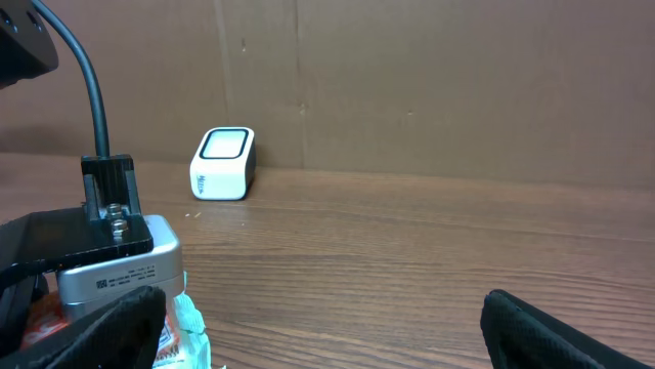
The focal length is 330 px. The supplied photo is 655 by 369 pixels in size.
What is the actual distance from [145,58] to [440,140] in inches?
22.34

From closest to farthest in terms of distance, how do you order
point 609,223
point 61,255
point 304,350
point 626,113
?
point 61,255 < point 304,350 < point 609,223 < point 626,113

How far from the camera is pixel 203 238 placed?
0.444m

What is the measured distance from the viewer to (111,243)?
4.97 inches

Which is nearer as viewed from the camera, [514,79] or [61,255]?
[61,255]

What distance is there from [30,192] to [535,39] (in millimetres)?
870

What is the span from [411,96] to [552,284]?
33.7cm

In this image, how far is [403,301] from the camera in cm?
33.4

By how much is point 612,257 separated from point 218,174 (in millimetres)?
529

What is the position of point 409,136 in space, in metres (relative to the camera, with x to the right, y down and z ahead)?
(0.150, -0.081, 0.582)

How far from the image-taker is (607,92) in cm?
49.0

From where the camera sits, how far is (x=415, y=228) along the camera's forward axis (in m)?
0.456

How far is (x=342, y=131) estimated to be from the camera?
60.4 cm

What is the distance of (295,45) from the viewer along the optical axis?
0.560 meters

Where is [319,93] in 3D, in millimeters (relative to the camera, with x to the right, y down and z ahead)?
(-8, -157, 584)

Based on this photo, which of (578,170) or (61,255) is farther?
(578,170)

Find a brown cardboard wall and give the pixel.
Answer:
(440,83)

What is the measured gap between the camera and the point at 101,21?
0.616 metres
